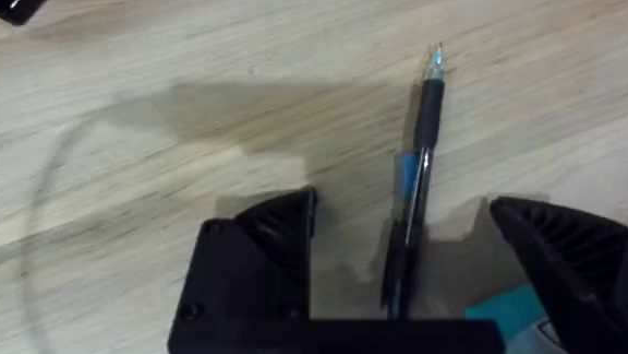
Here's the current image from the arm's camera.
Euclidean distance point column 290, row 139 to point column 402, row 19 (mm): 86
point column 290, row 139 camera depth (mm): 204
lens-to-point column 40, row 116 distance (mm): 194
